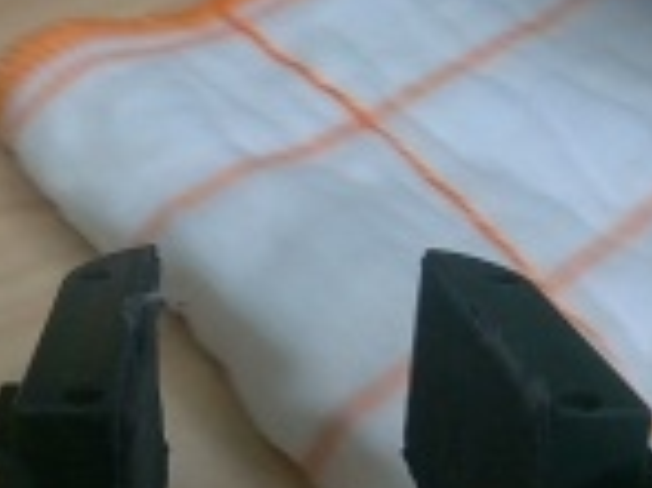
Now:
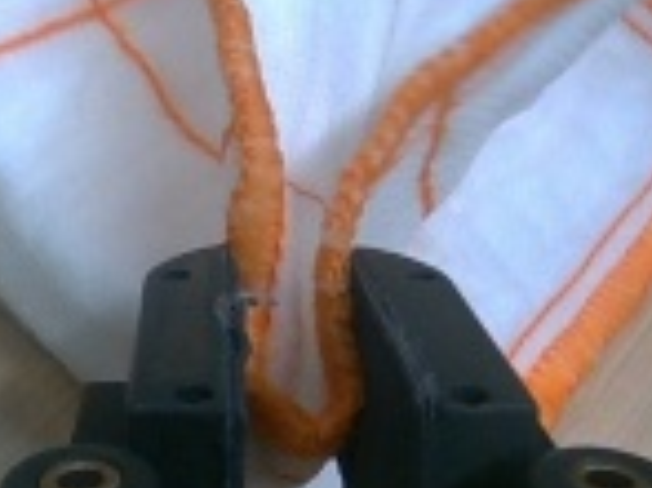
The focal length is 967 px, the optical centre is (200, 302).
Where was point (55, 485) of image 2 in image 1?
on the gripper
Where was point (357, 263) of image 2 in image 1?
on the gripper
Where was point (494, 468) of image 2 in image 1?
on the gripper
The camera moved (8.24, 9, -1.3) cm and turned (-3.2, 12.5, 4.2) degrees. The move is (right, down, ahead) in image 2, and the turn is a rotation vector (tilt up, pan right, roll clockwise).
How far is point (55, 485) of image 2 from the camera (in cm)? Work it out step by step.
Match in image 1: it moves with the camera, so can't triangulate
Depth by eye ~ 7.1 cm
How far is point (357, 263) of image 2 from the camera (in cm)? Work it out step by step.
Match in image 1: it moves with the camera, so can't triangulate
Depth by eye ~ 10.0 cm
